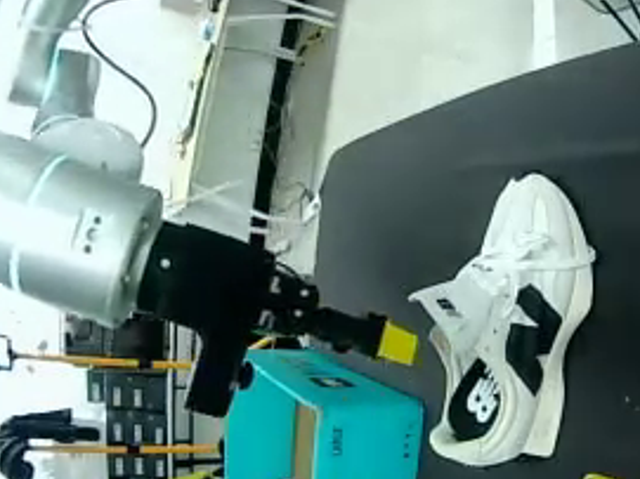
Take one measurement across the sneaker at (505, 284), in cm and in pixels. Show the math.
Actual size ≈ 28.2 cm
Edge pixels: (460, 460), (533, 175)
Apparent size = √((533 − 460)² + (460 − 175)²) = 294 px
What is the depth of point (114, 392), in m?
2.59
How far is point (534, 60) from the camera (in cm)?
147.0
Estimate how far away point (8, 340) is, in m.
1.92
